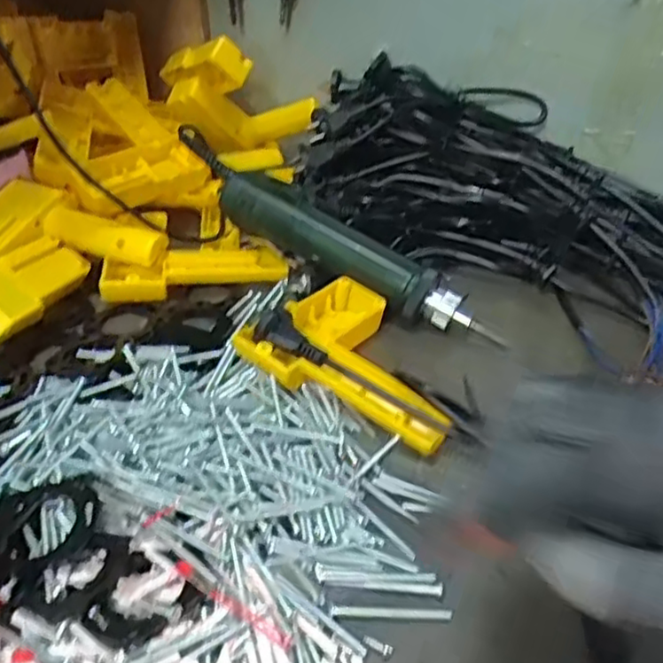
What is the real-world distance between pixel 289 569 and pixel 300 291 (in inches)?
9.69

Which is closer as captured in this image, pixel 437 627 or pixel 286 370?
pixel 437 627

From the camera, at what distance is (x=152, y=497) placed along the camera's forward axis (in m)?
0.35

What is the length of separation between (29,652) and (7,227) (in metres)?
0.35

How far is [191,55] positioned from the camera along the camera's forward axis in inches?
26.38

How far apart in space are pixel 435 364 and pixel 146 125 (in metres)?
0.38

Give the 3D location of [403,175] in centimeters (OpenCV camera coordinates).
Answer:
(6.5, -13.9, 60.4)

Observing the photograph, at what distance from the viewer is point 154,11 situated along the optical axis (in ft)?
2.50

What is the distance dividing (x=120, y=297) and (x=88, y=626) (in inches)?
10.94

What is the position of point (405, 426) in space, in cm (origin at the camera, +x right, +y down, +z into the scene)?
(4.4, 5.6, 39.9)

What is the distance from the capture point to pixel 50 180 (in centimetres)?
59.8

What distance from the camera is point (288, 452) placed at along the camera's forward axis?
15.34 inches

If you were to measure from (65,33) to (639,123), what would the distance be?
59.9 centimetres

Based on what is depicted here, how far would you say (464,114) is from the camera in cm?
63.5

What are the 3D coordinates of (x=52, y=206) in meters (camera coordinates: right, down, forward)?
(-0.228, -0.102, 0.550)

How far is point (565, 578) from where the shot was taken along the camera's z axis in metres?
0.21

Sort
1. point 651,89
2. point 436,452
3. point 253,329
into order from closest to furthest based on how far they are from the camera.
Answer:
point 436,452
point 253,329
point 651,89

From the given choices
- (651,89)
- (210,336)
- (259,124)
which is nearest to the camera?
(210,336)

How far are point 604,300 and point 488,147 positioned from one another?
0.601 feet

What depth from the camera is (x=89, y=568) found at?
0.32m

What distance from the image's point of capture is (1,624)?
1.005 ft

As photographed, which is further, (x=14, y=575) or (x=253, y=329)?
(x=253, y=329)
